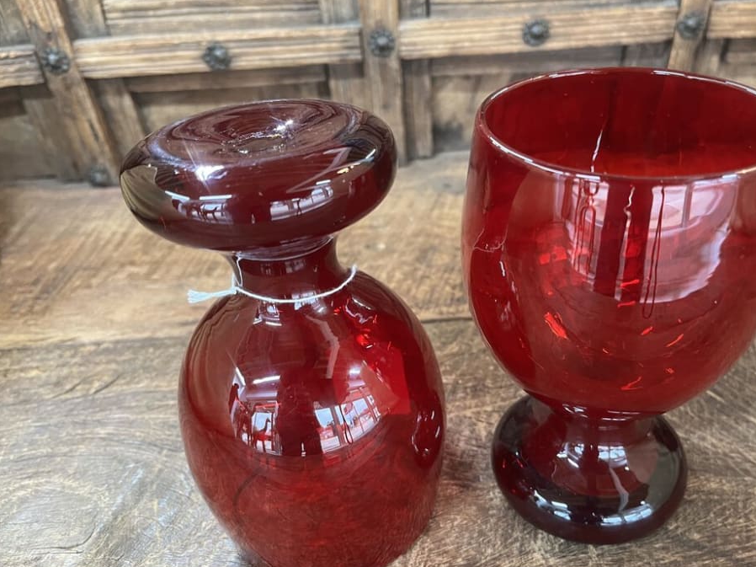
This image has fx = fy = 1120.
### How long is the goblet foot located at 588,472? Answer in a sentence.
End to end, the goblet foot located at 588,472 spans about 9.6 cm.

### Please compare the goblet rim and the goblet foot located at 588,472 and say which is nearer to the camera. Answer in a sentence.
Of the goblet rim and the goblet foot located at 588,472, the one in front from the camera's view is the goblet rim.

